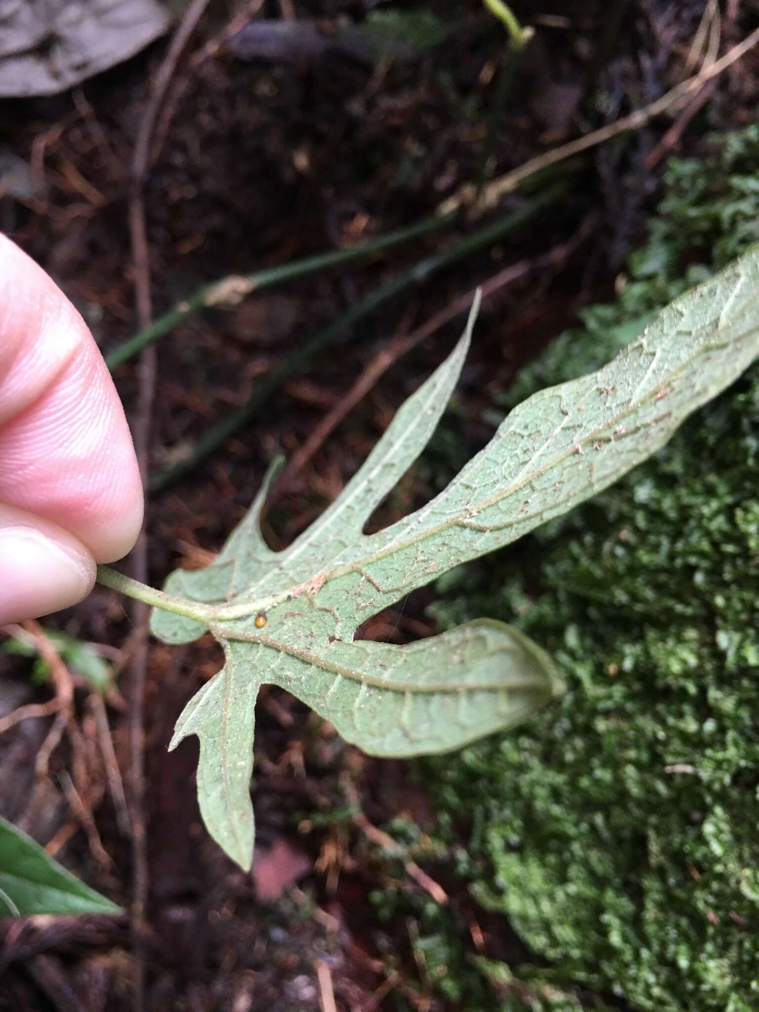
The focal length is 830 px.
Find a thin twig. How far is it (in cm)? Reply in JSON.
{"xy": [143, 460], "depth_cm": 16.1}
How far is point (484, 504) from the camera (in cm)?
8.6
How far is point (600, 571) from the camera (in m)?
0.114
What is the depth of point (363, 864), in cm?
13.8
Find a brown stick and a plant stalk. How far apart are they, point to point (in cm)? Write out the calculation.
Brown stick: pixel (410, 343), depth ≈ 15.0 cm
Plant stalk: pixel (342, 325), depth ≈ 14.9 cm
Difference in the image plane ≈ 1.3 cm
Depth difference = 15.0 - 14.9 = 0.1 cm
Distance = √(difference in the image plane² + depth difference²) = √(1.3² + 0.1²) = 1.3 cm
